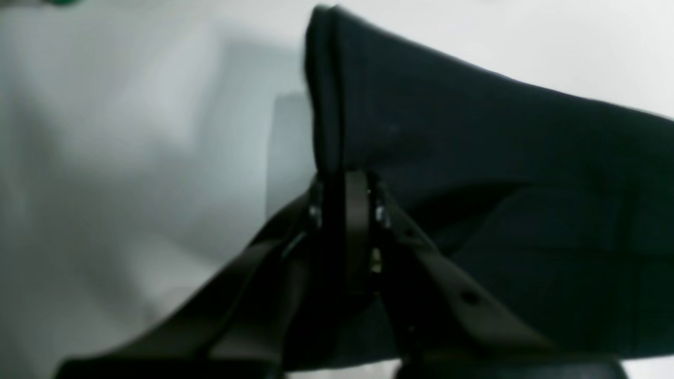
- camera-to-point at column 148, row 240 distance (millimeters): 200
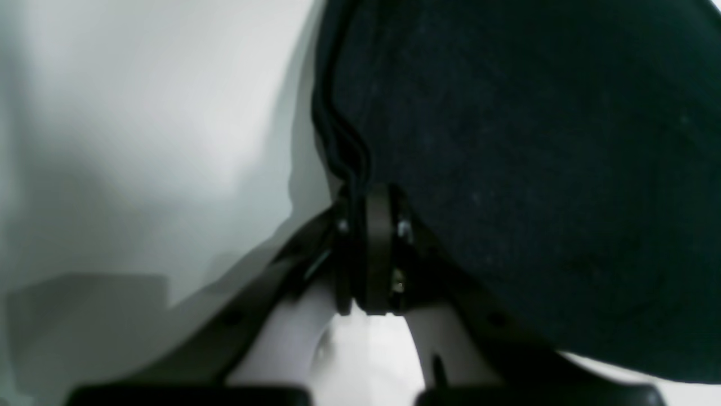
- camera-to-point at column 316, row 261 distance (millimeters): 81
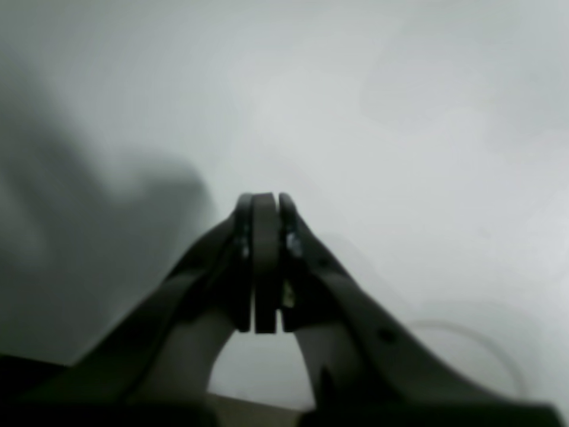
- camera-to-point at column 171, row 113 distance (millimeters): 189
